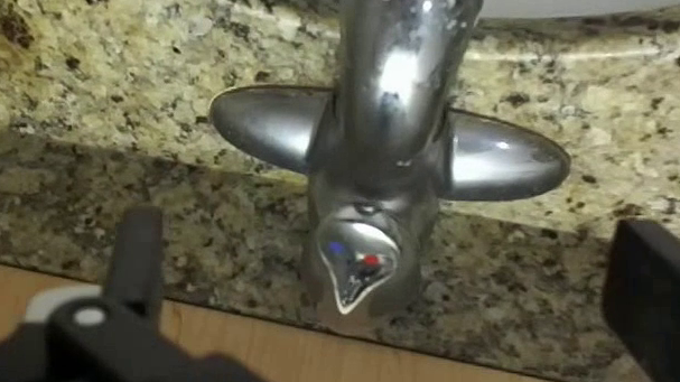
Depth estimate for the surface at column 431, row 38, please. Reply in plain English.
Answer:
Approximately 9.7 inches.
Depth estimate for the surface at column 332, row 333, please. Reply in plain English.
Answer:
Approximately 14.7 inches.
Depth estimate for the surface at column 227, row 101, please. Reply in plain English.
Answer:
Approximately 14.8 inches.
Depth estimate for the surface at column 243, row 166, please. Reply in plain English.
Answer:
Approximately 16.5 inches.
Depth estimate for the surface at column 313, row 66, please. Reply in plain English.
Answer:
Approximately 14.0 inches.
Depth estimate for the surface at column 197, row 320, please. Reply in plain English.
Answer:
Approximately 14.6 inches.
